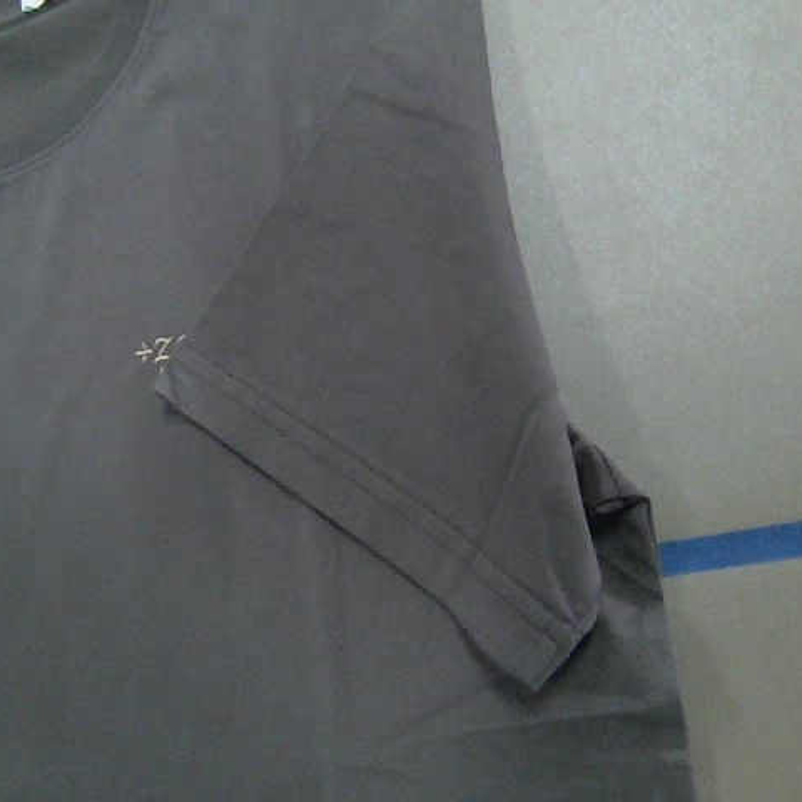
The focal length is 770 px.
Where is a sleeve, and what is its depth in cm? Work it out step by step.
Position in the image: (366, 355)
Endpoints: (175, 405), (538, 329)
Span in pixels = sqrt((538 - 175)**2 + (405 - 329)**2) = 371 px
Actual span ~ 13.7 cm
Distance from the camera = focal length * actual span / span in pixels = 770 * 13.7 / 371 = 28.4 cm
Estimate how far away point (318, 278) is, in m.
0.28
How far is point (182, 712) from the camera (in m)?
0.27
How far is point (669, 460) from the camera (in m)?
0.24
